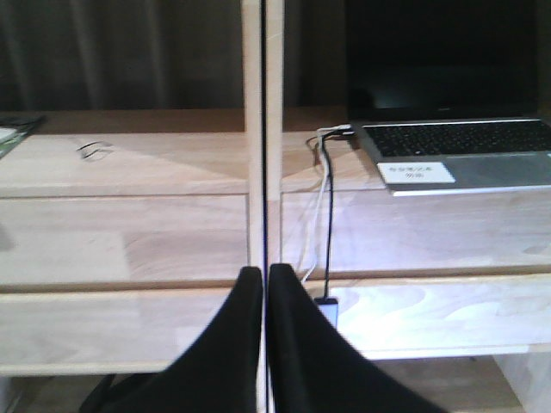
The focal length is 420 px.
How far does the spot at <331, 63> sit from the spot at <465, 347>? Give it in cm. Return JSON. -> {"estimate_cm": 55.9}
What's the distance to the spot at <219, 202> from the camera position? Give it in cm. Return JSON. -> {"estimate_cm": 54.4}
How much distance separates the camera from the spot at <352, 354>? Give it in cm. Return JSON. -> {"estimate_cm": 7.4}
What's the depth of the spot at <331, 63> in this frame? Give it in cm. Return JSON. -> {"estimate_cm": 83.8}
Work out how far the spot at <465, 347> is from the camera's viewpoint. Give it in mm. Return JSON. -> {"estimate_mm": 689}
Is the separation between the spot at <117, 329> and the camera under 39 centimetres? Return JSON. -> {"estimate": false}
